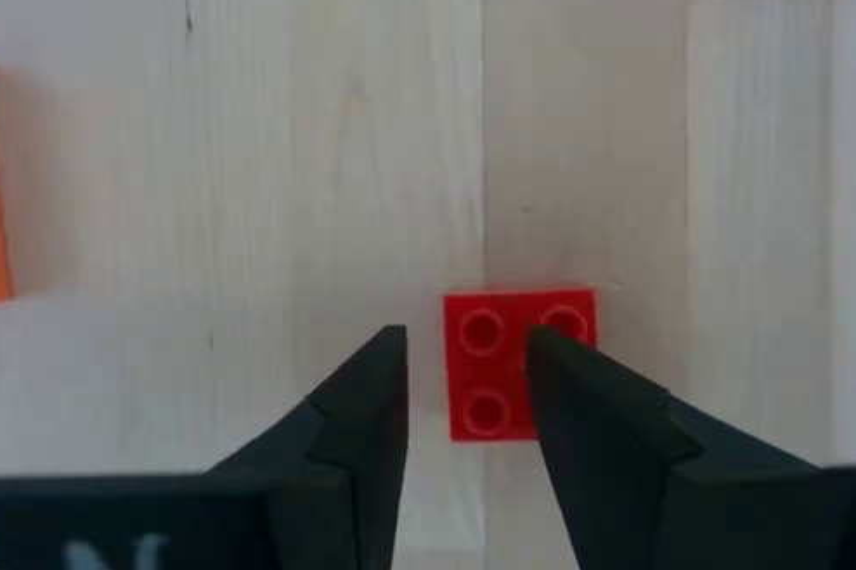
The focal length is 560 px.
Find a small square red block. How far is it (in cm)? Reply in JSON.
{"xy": [520, 362], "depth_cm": 11.5}
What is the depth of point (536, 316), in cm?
11.6
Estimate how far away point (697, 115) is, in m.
0.130
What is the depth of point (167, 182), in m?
0.142
